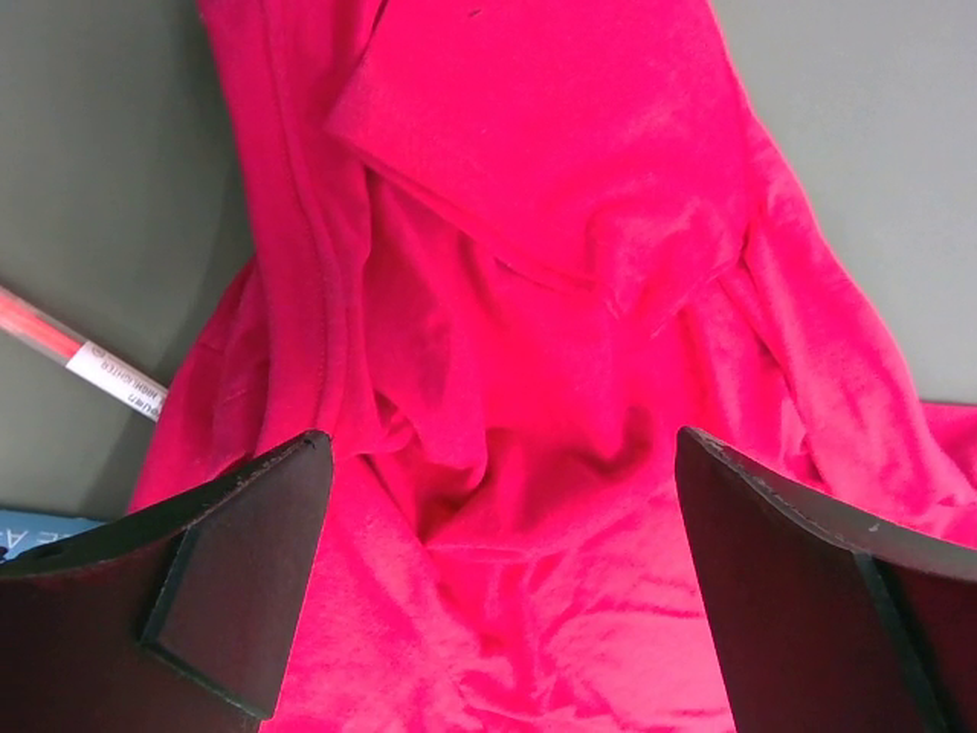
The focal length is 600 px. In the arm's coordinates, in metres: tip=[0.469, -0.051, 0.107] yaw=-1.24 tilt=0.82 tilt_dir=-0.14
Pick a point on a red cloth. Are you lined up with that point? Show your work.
Red cloth: at (544, 255)
Spot straight below the gripper: (434, 404)
Offset right in the picture ≈ 0.048 m
Offset up in the picture ≈ 0.048 m
Picture right, in the arm's axes = (cos(yaw), sin(yaw)) = (cos(-1.24), sin(-1.24)) = (0.325, -0.946)
Picture up, in the arm's axes = (-sin(yaw), cos(yaw)) = (0.946, 0.325)
Move = offset right · picture right + offset up · picture up = 0.048 · (0.325, -0.946) + 0.048 · (0.946, 0.325) = (0.061, -0.030) m
Goal = tip + move = (0.469, -0.051) + (0.061, -0.030) = (0.530, -0.081) m
Distance to move = √(0.061² + (-0.030)²) = 0.068 m
Lined up (within 0.02 m)? 0.068 ≥ 0.02, so no
